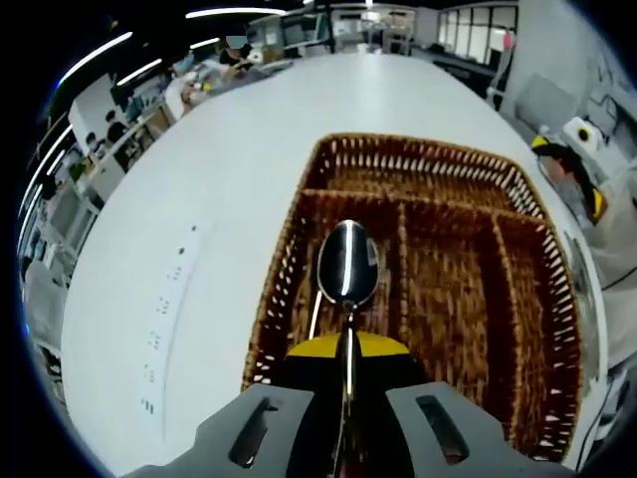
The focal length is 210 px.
What is the distance between the white table at 230,179 and the steel spoon at 346,265, measured point to point? I need it in metres. Just the number.
0.231

Distance of the brown wicker tray at 427,152 relative to the spot at pixel 240,100? I need it in metres. Just the number.
0.634

Camera distance of the steel spoon at 346,265? I need it in metres. Just the number.
0.133

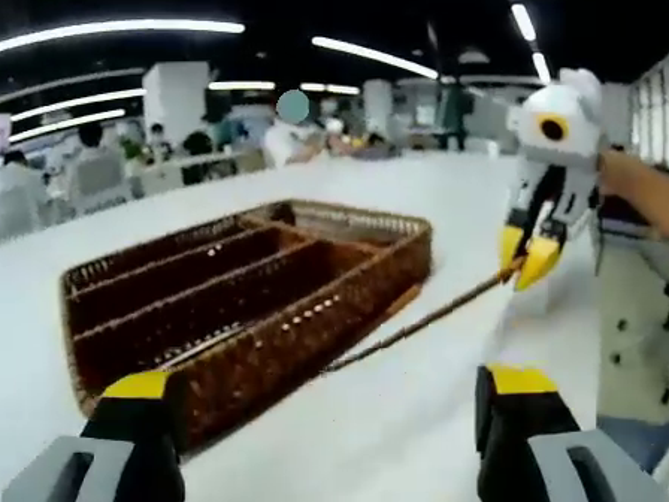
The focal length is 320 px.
What is the distance between the spot at pixel 218,445 and the wicker tray at 241,296, measured point to point? I need it in metres. Just the number.
0.136

Distance of the spot at pixel 166,263 relative to the spot at pixel 550,165? I need it in metres. Just the number.
0.385

Camera distance of the spot at pixel 375,462? I need it in metres. Just the number.
0.138

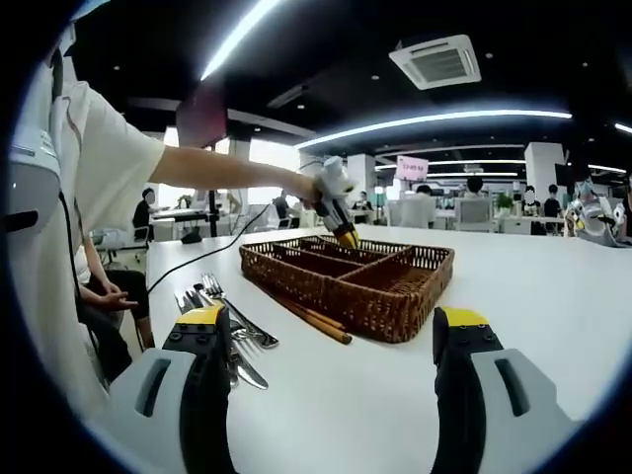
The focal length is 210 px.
What is the distance between the tray at 390,309 and the spot at pixel 380,105, measured point to point? I need it in metres. Just the number.
3.785

Distance of the spot at pixel 344,120 relative to the spot at pixel 504,199? I need it in metres. Just the number.
3.354

Camera distance of the tray at 390,309? I need it in metres. Just the number.
0.176

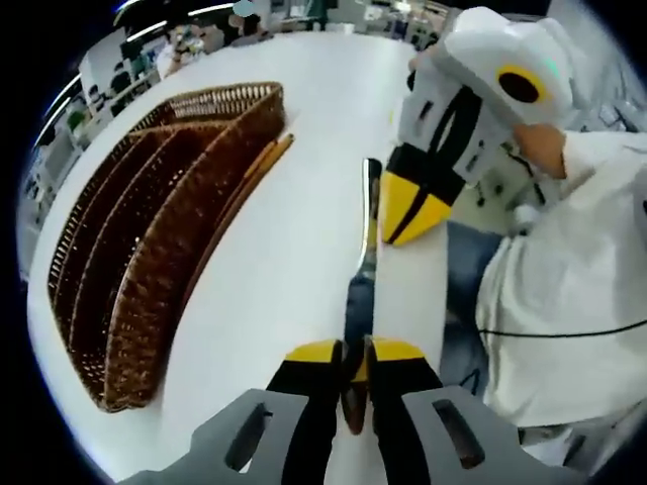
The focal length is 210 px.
What is the distance between the spot at pixel 185,205 and the spot at pixel 190,288, measured point to point? I need it in metres. Just the number.
0.060

Distance of the knife at 362,264 relative to the wooden stick at 253,182? I need it in metres. Just the number.
0.119

Camera distance of the knife at 362,264? I need it in metres. Just the number.
0.148

